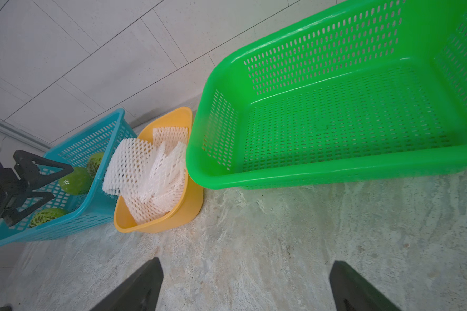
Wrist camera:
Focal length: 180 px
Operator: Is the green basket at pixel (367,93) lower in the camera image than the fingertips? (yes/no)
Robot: No
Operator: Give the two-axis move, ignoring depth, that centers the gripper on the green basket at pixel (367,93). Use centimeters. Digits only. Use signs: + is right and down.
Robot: (19.7, -6.0)
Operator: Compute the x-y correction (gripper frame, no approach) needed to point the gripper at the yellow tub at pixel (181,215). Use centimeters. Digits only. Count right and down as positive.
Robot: (-10.6, 10.8)
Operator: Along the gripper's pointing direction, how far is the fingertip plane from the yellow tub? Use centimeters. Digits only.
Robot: 16.5
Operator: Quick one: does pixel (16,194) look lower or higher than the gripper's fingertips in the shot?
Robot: Higher
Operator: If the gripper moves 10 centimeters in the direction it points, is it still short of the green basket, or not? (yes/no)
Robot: Yes
